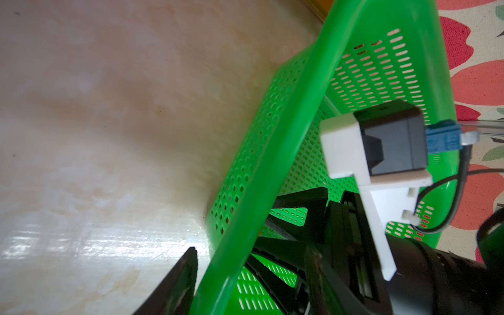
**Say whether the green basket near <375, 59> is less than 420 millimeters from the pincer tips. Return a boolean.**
True

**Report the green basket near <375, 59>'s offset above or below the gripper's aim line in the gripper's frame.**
88 millimeters up

